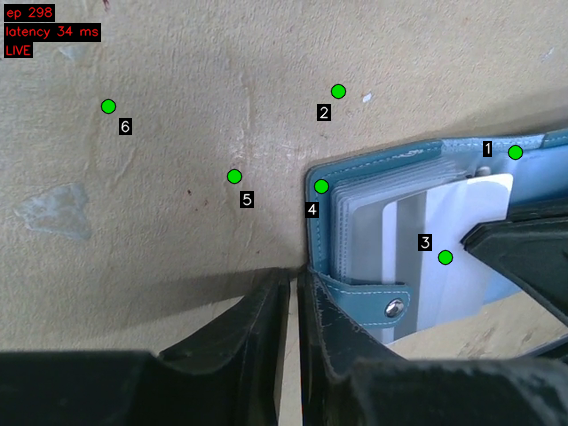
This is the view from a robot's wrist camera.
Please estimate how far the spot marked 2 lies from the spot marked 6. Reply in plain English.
~6.6 cm
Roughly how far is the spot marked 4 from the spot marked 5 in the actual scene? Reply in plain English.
Somewhere around 3.1 cm.
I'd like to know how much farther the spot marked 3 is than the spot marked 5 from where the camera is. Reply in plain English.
Roughly 3.9 cm farther from the camera.
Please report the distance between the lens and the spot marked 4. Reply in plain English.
The camera is 13.3 cm from the spot marked 4.
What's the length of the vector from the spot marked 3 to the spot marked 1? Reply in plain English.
Around 5.2 cm.
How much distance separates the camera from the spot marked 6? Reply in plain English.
Depth: 9.8 cm.
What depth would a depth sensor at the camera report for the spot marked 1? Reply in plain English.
15.1 cm, roughly.
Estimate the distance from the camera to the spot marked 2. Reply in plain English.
It's 12.2 cm away.
